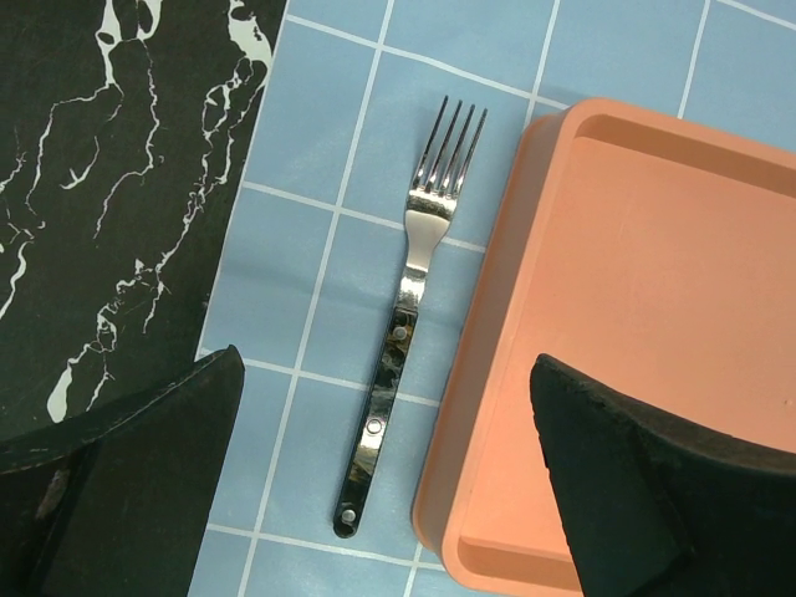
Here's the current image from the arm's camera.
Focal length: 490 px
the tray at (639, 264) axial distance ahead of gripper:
9 centimetres
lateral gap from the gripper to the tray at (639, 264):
right: 13 centimetres
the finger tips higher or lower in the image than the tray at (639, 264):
lower
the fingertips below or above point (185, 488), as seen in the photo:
above
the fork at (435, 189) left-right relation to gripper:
right
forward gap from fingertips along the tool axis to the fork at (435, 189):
12 centimetres
